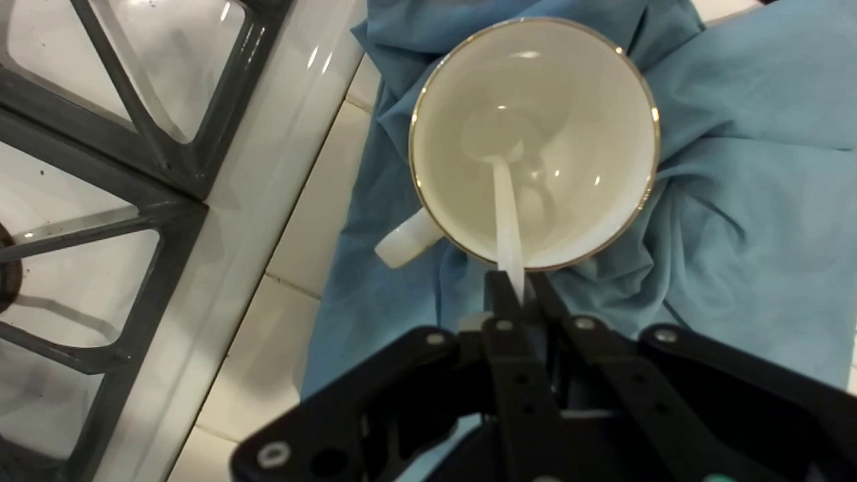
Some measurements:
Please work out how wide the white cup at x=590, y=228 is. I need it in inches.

3.6 in.

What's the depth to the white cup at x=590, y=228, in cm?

19.6 cm.

